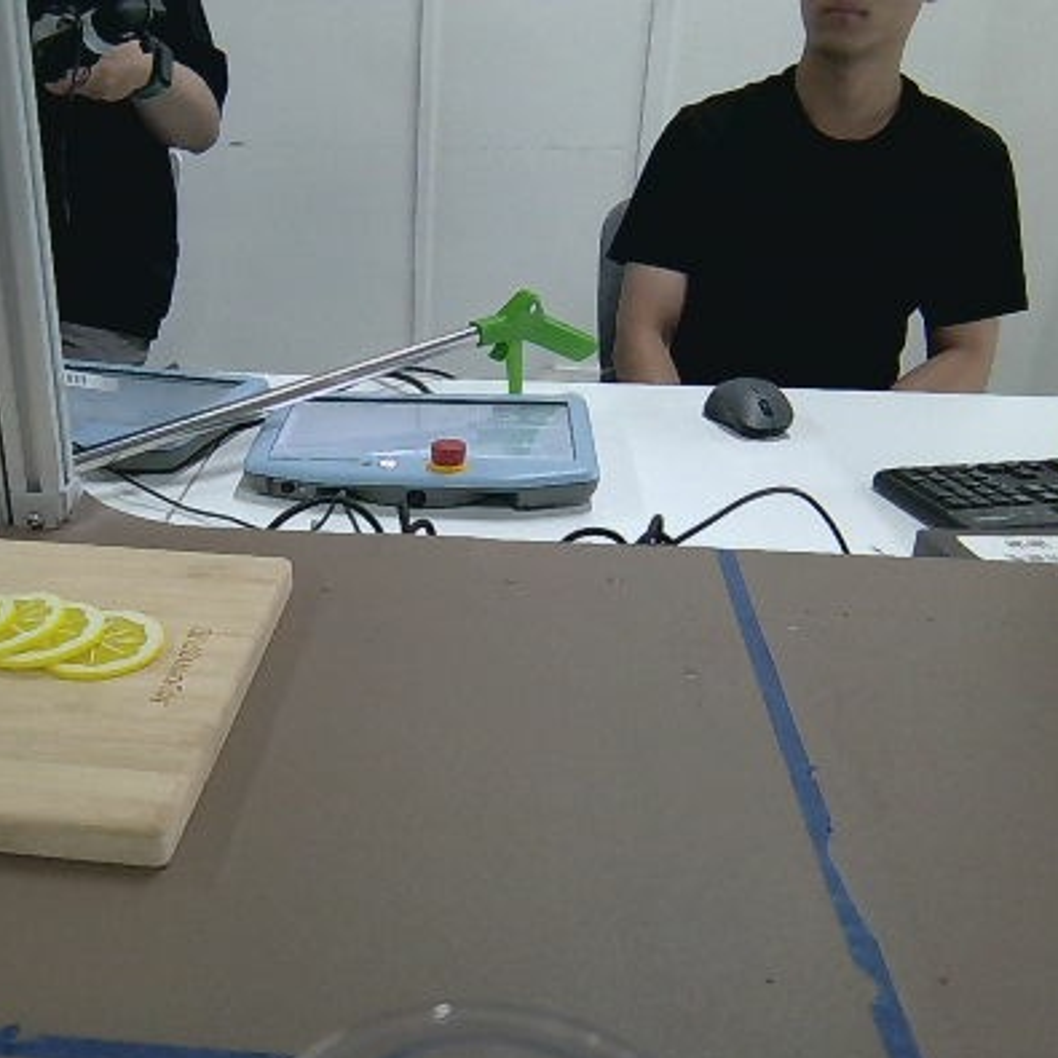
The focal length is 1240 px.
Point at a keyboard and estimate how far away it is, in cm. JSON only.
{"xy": [1021, 494], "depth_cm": 99.7}
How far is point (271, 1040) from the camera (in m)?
0.370
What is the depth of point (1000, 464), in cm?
106.3
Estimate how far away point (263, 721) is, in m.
0.528
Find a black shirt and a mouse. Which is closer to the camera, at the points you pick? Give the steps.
Black shirt: pixel (807, 239), depth ≈ 159.2 cm
Mouse: pixel (748, 408), depth ≈ 119.6 cm
Comparison: 119.6 < 159.2
Answer: mouse
